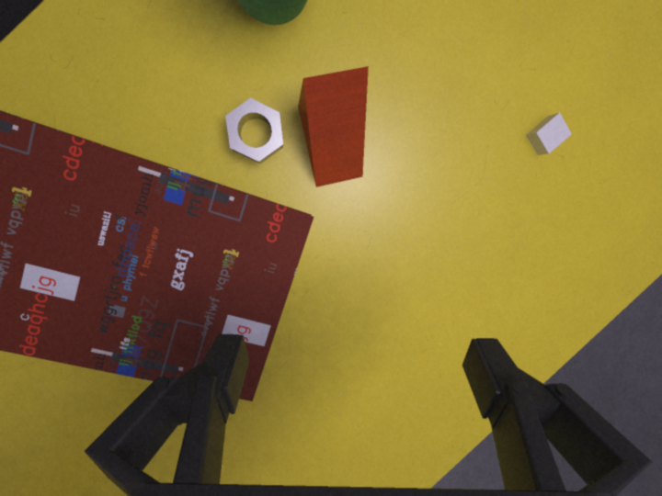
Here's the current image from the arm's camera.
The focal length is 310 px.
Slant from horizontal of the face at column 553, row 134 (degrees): 0°
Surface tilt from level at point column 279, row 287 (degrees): 0°
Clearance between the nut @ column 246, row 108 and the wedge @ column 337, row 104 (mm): 16 mm
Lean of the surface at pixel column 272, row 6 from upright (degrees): 8°
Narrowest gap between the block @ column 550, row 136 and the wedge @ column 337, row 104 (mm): 155 mm
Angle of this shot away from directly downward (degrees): 13°
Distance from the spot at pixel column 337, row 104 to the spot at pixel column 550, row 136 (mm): 198 mm
